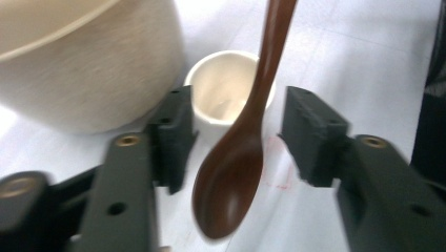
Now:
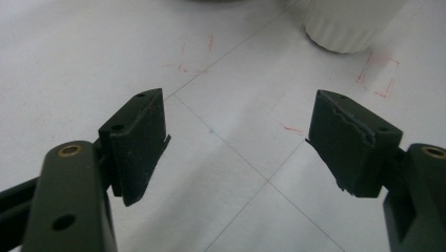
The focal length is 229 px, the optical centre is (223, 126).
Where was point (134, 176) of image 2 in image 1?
on the gripper
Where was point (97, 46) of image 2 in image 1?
hidden
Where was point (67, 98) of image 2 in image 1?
out of view
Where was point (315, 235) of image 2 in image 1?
out of view
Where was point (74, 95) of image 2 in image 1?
out of view
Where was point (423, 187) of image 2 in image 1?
on the gripper
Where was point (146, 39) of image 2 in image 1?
hidden
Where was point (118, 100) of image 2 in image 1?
out of view
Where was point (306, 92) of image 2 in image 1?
hidden
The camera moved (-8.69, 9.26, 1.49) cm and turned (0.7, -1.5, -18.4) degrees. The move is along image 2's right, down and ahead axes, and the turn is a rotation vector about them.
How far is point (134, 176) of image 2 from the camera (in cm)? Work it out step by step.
Match in image 1: it moves with the camera, so can't triangulate
Estimated depth ~ 8.0 cm
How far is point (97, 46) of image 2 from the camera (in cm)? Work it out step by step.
Match in image 1: hidden, so can't triangulate
Estimated depth ~ 19.0 cm
